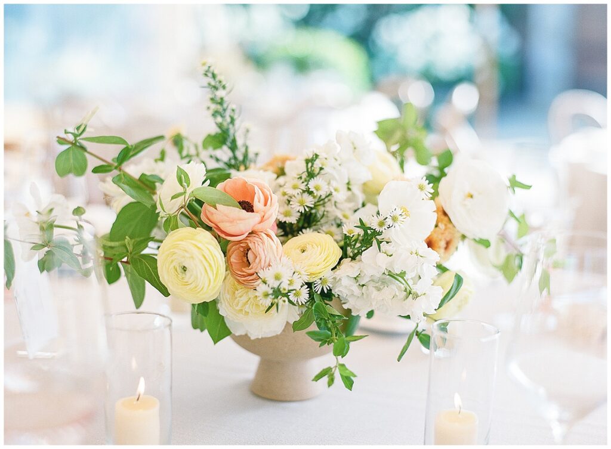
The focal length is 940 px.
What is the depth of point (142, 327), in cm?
89.2
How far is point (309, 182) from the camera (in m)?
0.962
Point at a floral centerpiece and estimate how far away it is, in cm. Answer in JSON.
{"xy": [283, 226], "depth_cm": 100.5}
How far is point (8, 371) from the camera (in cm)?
87.8
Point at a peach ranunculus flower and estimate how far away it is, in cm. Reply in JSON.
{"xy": [249, 212], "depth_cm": 87.9}
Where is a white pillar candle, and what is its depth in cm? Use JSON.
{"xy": [136, 419], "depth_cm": 87.9}
